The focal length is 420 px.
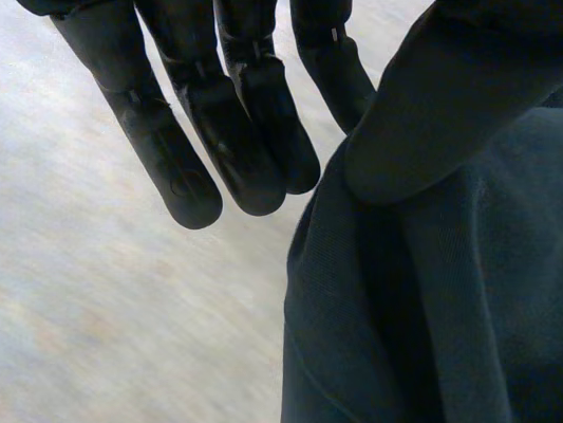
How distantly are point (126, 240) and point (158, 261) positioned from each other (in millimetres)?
56

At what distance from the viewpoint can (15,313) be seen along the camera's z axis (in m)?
0.561

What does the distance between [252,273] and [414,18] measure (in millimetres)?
559

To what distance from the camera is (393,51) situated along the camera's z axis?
0.738 m

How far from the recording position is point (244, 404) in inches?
22.19

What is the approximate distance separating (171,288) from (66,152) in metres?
0.254

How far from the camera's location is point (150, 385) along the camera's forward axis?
55.7cm

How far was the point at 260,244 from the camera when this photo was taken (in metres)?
0.622

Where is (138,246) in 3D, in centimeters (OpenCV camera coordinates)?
(-20.3, 5.1, 60.1)

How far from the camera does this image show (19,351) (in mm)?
551

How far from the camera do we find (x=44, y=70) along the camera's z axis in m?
0.652

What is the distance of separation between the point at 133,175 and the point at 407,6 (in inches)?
22.83

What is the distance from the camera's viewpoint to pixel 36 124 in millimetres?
629

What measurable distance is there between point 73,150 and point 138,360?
31.7 centimetres

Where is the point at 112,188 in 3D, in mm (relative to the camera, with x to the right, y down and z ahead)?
(-246, -33, 618)

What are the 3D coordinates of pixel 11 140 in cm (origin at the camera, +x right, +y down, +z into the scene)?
(-39.1, -10.3, 61.9)

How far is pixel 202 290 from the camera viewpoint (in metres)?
0.596

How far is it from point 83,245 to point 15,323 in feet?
0.418
